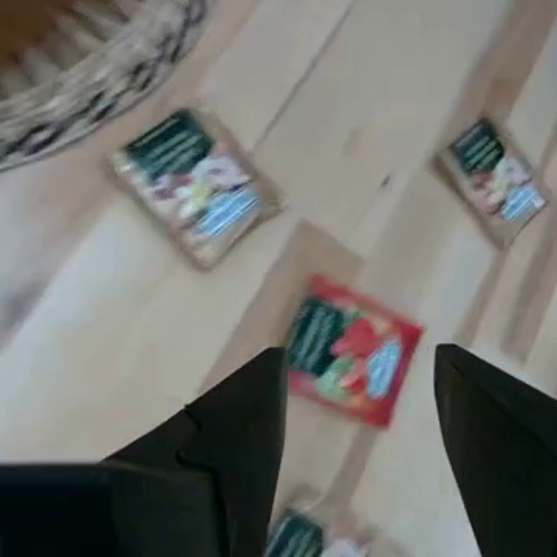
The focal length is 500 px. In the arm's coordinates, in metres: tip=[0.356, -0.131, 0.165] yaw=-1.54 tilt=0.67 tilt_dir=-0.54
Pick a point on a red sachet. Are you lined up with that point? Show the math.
Red sachet: at (353, 348)
Where the gripper would land, going straight down: (210, 379)
Gap right in the picture ≈ 0.079 m
Gap up in the picture ≈ 0.018 m
Picture right, in the arm's axes = (cos(yaw), sin(yaw)) = (cos(-1.54), sin(-1.54)) = (0.031, -1.000)
Picture up, in the arm's axes = (-sin(yaw), cos(yaw)) = (1.000, 0.031)
Move = gap right · picture right + gap up · picture up = 0.079 · (0.031, -1.000) + 0.018 · (1.000, 0.031) = (0.020, -0.078) m
Goal = tip + move = (0.356, -0.131) + (0.020, -0.078) = (0.376, -0.209) m
Distance to move = √(0.020² + (-0.078)²) = 0.081 m
Lined up (within 0.02 m)? 0.081 ≥ 0.02, so no
